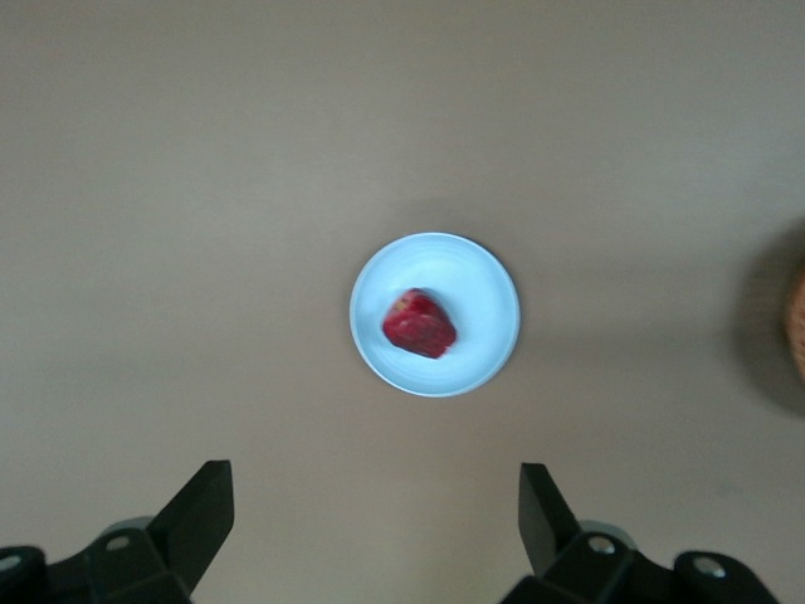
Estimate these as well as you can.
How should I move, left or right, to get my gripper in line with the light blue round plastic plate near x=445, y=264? right
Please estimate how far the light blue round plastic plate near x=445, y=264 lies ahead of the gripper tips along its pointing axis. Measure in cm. 42.9
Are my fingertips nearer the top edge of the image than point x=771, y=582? yes
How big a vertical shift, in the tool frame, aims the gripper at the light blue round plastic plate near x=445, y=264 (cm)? up 7.6
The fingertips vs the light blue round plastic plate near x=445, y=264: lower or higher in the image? lower
